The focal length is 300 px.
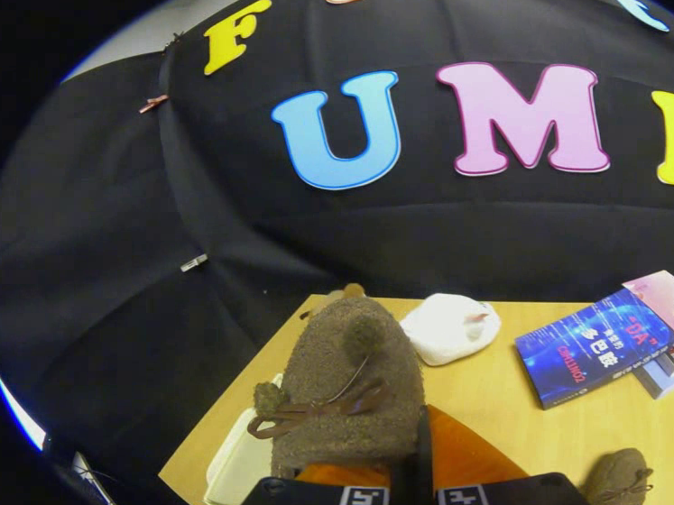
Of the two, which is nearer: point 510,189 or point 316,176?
point 510,189

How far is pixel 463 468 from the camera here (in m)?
0.07

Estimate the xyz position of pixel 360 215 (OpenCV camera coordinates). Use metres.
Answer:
(0.058, -0.113, 0.771)

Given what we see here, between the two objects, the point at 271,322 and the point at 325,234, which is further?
the point at 271,322

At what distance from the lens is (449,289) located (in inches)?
29.41

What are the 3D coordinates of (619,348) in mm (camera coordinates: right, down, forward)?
(438, 165, 283)

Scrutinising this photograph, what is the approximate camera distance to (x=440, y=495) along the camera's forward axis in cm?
5.0

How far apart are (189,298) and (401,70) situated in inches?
39.50

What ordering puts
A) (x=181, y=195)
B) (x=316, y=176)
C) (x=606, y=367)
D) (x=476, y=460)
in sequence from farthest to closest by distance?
1. (x=181, y=195)
2. (x=316, y=176)
3. (x=606, y=367)
4. (x=476, y=460)

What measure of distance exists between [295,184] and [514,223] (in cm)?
58.5

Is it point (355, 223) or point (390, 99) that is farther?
point (355, 223)

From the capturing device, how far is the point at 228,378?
96.4cm

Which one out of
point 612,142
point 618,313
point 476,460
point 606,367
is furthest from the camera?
point 612,142

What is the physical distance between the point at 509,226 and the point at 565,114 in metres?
0.34

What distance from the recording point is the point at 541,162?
501 millimetres

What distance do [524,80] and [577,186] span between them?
0.30m

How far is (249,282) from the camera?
1.07 m

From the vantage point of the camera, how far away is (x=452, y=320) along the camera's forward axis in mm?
470

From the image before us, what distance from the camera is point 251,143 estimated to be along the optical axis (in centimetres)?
82.1

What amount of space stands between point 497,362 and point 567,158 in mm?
528

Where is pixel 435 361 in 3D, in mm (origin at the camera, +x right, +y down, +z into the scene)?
(176, 231, 492)

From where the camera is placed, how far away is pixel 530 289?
63.3 cm

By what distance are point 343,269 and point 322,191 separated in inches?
10.68
